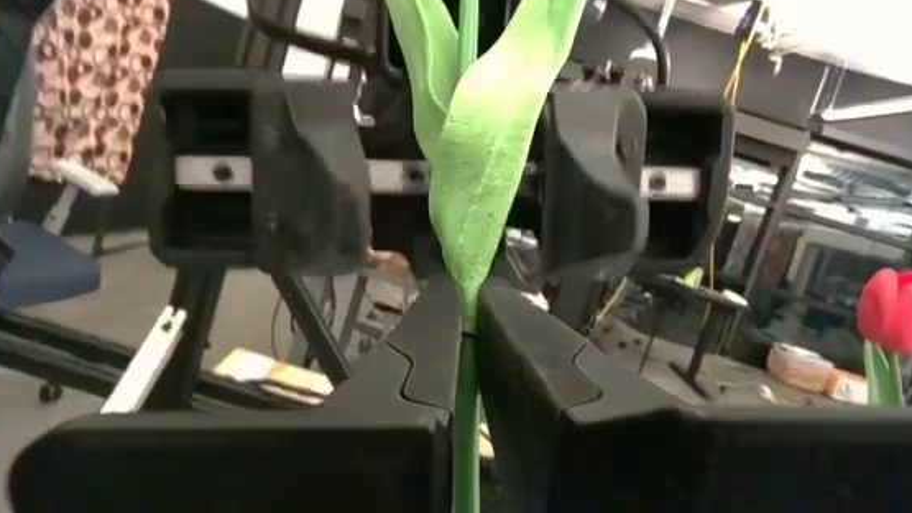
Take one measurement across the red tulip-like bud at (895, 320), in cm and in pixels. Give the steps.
True span ≈ 4.3 cm
Edges: (891, 350), (902, 271)
Span in the image = sqrt((902 - 891)^2 + (350 - 271)^2) = 80 px
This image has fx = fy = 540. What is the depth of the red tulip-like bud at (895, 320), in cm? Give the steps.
Depth = focal length * true span / span in the image = 540 * 4.3 / 80 = 29.0 cm
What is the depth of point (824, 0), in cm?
351.8
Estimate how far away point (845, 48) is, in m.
3.946
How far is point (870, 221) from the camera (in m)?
4.327
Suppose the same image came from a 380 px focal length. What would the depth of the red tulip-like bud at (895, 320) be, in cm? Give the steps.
Depth = focal length * true span / span in the image = 380 * 4.3 / 80 = 20.4 cm
